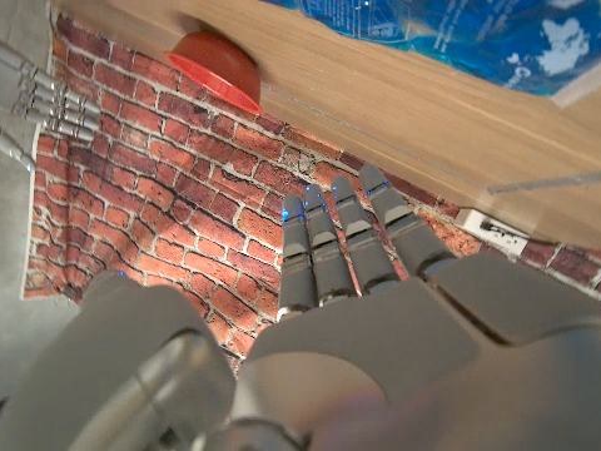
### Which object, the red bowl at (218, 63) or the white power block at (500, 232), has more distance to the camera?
The white power block

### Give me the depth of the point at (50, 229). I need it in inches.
Around 39 in

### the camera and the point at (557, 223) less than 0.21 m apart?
No

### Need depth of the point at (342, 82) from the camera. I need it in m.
Around 0.35 m

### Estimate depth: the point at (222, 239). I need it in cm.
Around 81 cm

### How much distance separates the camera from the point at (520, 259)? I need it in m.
Around 0.69 m

